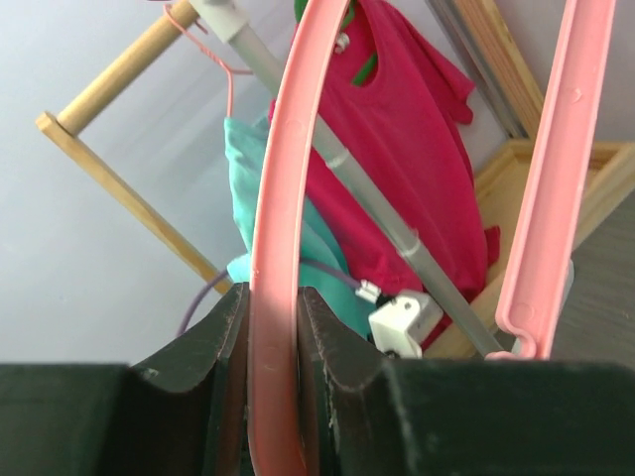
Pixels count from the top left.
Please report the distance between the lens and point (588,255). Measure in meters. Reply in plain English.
From where the picture was taken, point (588,255) is about 0.606 meters away.

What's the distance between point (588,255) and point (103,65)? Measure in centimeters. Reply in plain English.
Point (103,65) lies at a distance from point (588,255) of about 70.7 centimeters.

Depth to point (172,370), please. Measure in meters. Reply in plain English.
The range from the camera to point (172,370) is 0.072 meters.

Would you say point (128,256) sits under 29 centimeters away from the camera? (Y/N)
N

